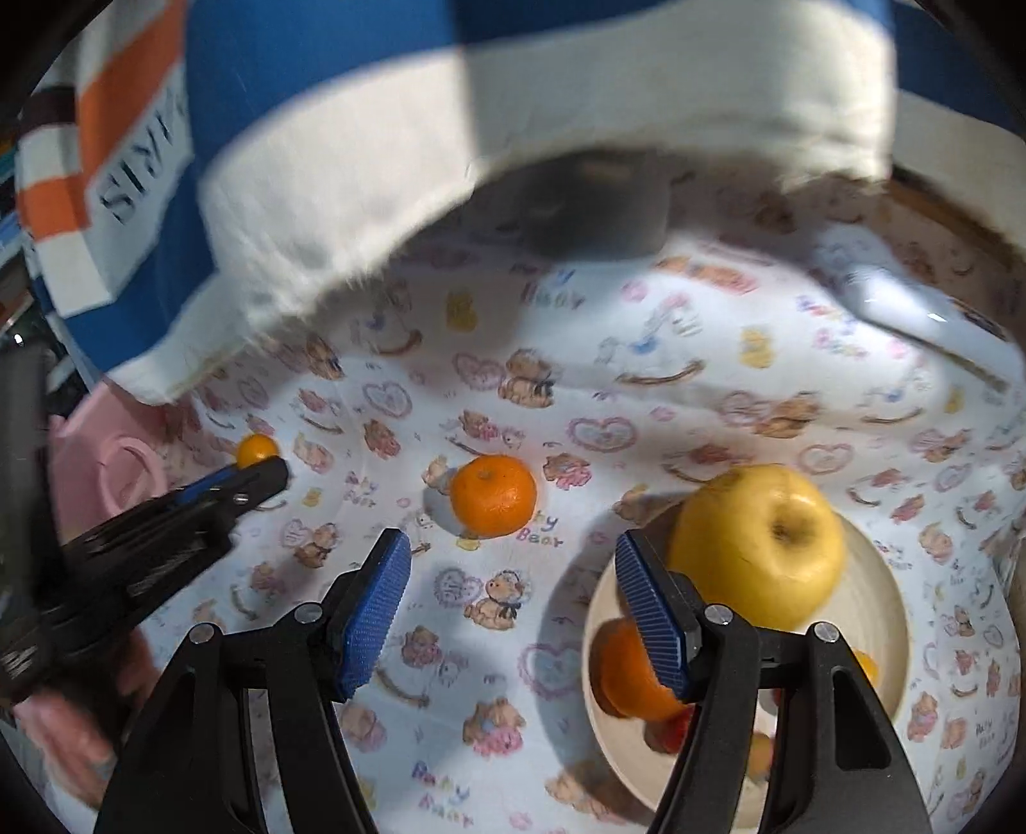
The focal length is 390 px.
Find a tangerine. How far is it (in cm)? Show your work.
Pixel: (493, 493)
Edges: (456, 516), (531, 475)
Apparent span = √((531 − 456)² + (516 − 475)²) = 85 px
Physical span ≈ 4.8 cm
Distance = focal length × physical span / apparent span = 390 × 4.8 / 85 = 22.0 cm
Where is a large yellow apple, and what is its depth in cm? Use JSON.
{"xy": [756, 539], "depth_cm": 13.1}
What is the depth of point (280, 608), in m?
0.206
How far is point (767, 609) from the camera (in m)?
0.120
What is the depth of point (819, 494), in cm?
13.7
